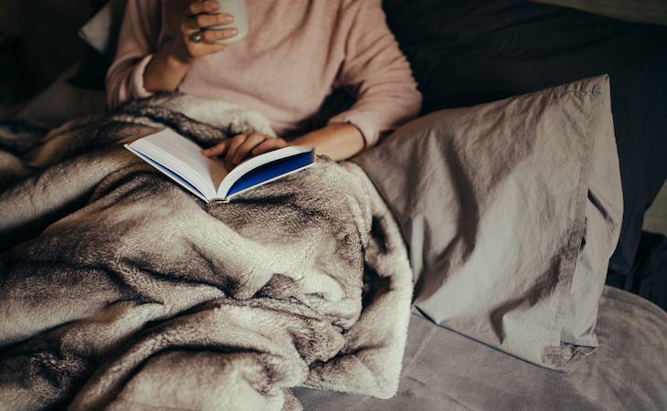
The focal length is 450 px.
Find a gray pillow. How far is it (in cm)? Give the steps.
Location: (511, 216)
Endpoints: (492, 103), (533, 361)
Apparent span = √((533 − 492)² + (361 − 103)²) = 261 px
Physical span ≈ 42.0 cm
Distance = focal length × physical span ÷ apparent span = 450 × 42.0 ÷ 261 = 72.4 cm
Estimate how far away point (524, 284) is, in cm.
72.5
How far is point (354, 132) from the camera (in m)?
0.977
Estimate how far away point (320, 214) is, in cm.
72.9
